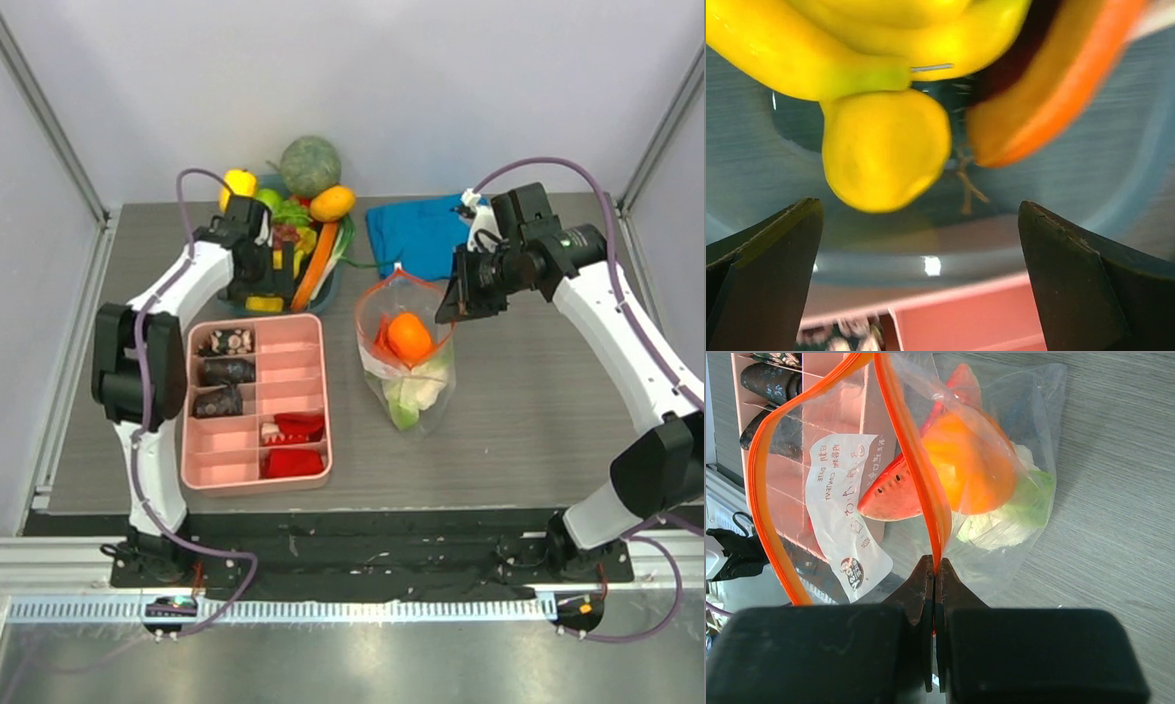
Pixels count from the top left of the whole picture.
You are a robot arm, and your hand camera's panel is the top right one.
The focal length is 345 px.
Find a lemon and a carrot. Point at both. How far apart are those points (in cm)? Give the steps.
Lemon: pixel (885, 148), depth ≈ 16.3 cm
Carrot: pixel (1066, 69), depth ≈ 15.2 cm
Difference in the image plane ≈ 8.9 cm
Depth difference = 16.3 - 15.2 = 1.1 cm
Straight-line distance = sqrt(difference in the image plane^2 + depth difference^2) = sqrt(8.9^2 + 1.1^2) = 9.0 cm
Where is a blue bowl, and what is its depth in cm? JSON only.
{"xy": [752, 208], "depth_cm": 23.5}
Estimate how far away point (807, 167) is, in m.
0.230
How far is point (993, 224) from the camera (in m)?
0.243
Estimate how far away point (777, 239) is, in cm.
10.3
